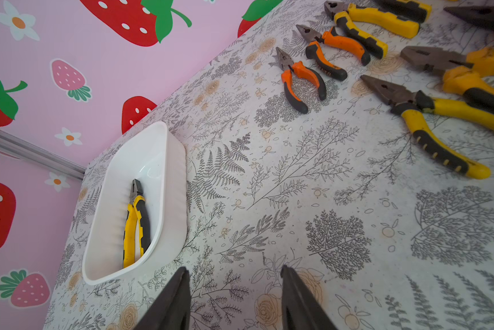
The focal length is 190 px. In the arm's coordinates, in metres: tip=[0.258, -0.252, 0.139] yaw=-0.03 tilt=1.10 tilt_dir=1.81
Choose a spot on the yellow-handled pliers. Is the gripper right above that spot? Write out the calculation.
Yellow-handled pliers: at (462, 70)
Where the gripper would land: (300, 283)
Offset right in the picture ≈ 0.192 m
Offset up in the picture ≈ 0.166 m
Picture right, in the arm's axes = (cos(yaw), sin(yaw)) = (cos(-0.03), sin(-0.03)) = (1.000, -0.030)
Picture up, in the arm's axes = (-sin(yaw), cos(yaw)) = (0.030, 1.000)
Move = offset right × picture right + offset up × picture up = 0.192 × (1.000, -0.030) + 0.166 × (0.030, 1.000) = (0.197, 0.160) m
Target = tip + move = (0.258, -0.252) + (0.197, 0.160) = (0.455, -0.092) m
Length of the move = √(0.197² + 0.160²) = 0.254 m
Lined up (within 0.02 m)? 0.254 ≥ 0.02, so no
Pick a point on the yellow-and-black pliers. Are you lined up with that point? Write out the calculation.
Yellow-and-black pliers: at (137, 215)
Where the gripper would land: (300, 283)
Offset right in the picture ≈ -0.263 m
Offset up in the picture ≈ 0.104 m
Picture right, in the arm's axes = (cos(yaw), sin(yaw)) = (cos(-0.03), sin(-0.03)) = (1.000, -0.030)
Picture up, in the arm's axes = (-sin(yaw), cos(yaw)) = (0.030, 1.000)
Move = offset right × picture right + offset up × picture up = -0.263 × (1.000, -0.030) + 0.104 × (0.030, 1.000) = (-0.260, 0.112) m
Target = tip + move = (0.258, -0.252) + (-0.260, 0.112) = (-0.002, -0.140) m
Length of the move = √((-0.260)² + 0.112²) = 0.283 m
Lined up (within 0.02 m)? 0.283 ≥ 0.02, so no
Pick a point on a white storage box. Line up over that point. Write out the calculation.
White storage box: at (151, 158)
Where the gripper would land: (300, 283)
Offset right in the picture ≈ -0.276 m
Offset up in the picture ≈ 0.224 m
Picture right, in the arm's axes = (cos(yaw), sin(yaw)) = (cos(-0.03), sin(-0.03)) = (1.000, -0.030)
Picture up, in the arm's axes = (-sin(yaw), cos(yaw)) = (0.030, 1.000)
Move = offset right × picture right + offset up × picture up = -0.276 × (1.000, -0.030) + 0.224 × (0.030, 1.000) = (-0.269, 0.232) m
Target = tip + move = (0.258, -0.252) + (-0.269, 0.232) = (-0.011, -0.020) m
Length of the move = √((-0.269)² + 0.232²) = 0.355 m
Lined up to begin with (within 0.02 m)? 0.355 ≥ 0.02, so no
